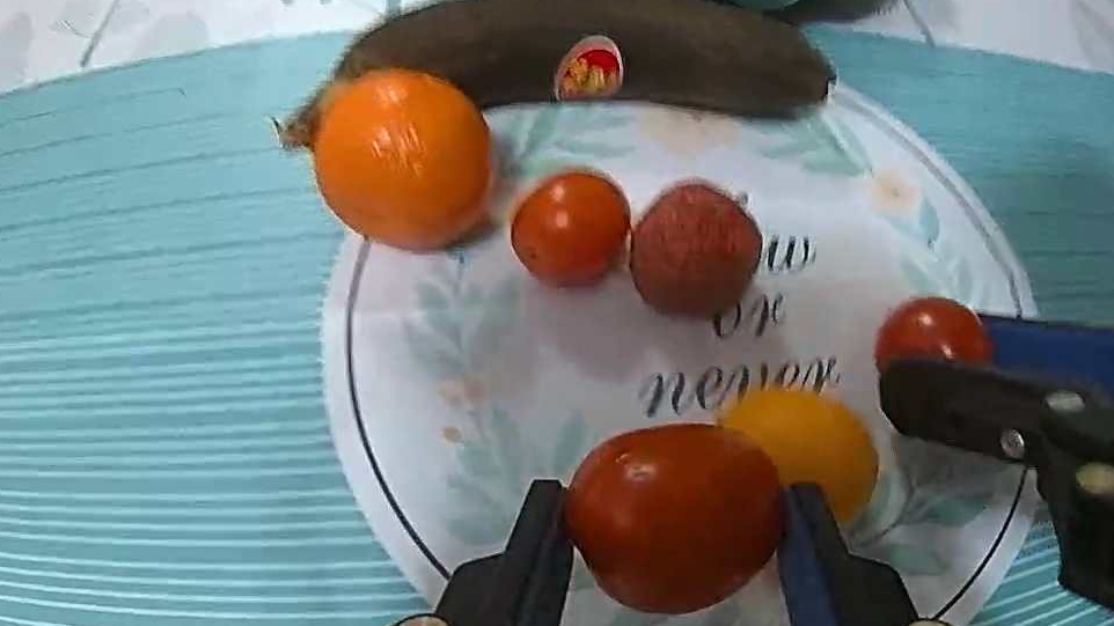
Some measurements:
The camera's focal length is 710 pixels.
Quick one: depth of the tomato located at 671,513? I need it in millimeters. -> The camera is 107 millimeters from the tomato located at 671,513.
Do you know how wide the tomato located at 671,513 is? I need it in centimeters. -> About 3.5 centimeters.
